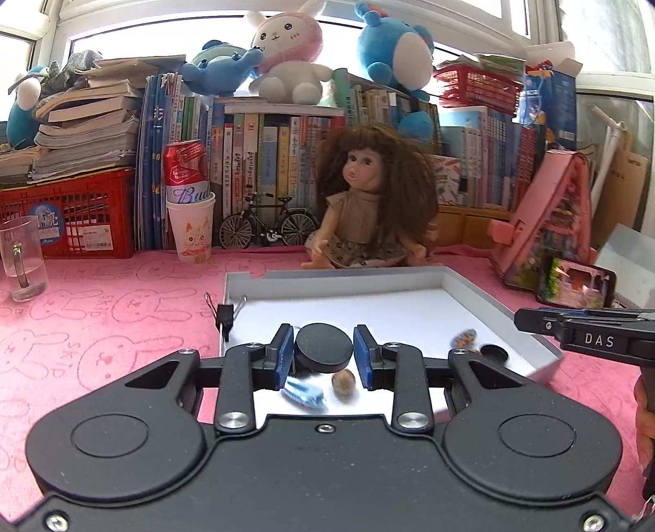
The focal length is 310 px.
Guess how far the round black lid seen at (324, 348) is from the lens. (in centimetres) About 15.4 cm from the camera.
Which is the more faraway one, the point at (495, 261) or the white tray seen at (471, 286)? The point at (495, 261) sits farther back.
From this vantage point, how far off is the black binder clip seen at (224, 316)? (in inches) It's roughly 9.8 in from the lens.
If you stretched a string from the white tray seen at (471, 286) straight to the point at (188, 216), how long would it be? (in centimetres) The distance is about 39.7 cm.
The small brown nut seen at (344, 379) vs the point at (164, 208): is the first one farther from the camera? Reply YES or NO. NO.
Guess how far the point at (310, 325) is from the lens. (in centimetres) It's about 16.6 cm away.
